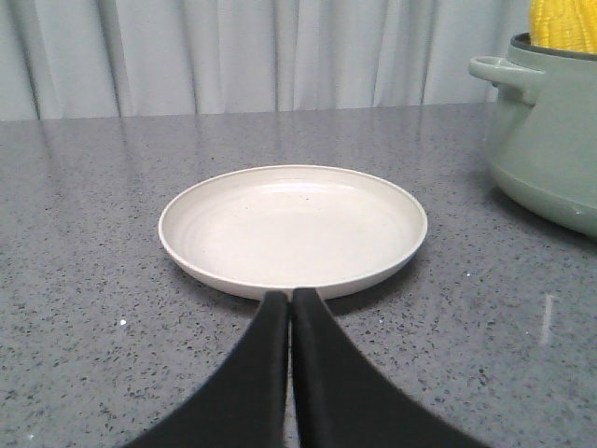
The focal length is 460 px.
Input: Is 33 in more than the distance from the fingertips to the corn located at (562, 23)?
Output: yes
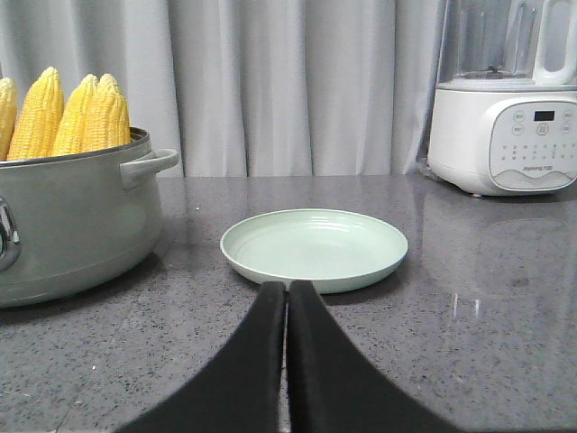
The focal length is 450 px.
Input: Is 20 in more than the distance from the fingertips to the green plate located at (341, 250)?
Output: yes
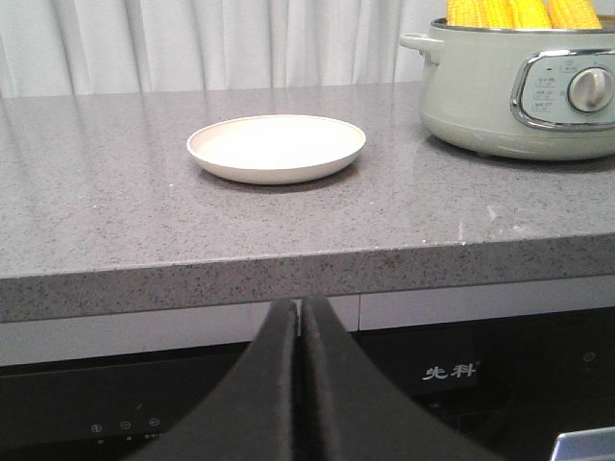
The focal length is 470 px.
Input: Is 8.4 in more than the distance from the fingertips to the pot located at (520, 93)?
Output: no
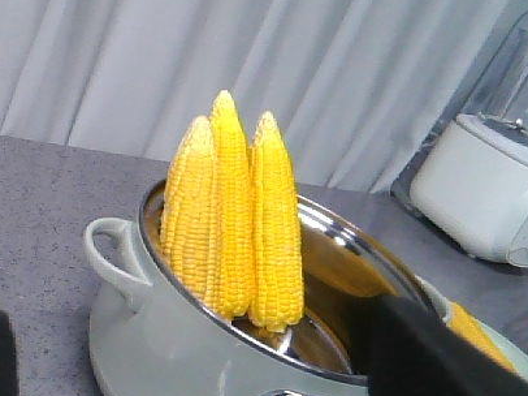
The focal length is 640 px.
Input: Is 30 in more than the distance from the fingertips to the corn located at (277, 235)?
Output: yes
